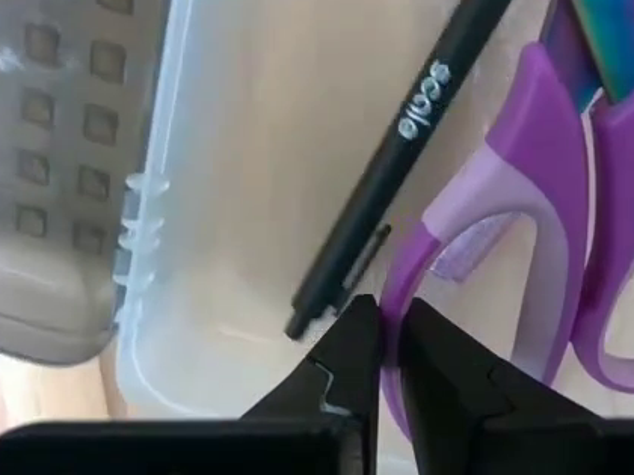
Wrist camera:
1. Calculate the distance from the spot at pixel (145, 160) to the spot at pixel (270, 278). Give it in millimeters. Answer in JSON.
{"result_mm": 49}
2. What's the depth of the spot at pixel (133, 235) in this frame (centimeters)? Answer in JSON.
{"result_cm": 14.8}
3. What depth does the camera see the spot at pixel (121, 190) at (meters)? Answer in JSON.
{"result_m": 0.143}
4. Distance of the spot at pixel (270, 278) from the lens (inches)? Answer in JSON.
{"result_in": 5.9}
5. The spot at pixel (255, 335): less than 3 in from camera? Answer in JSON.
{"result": false}
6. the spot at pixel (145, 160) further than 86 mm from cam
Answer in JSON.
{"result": true}
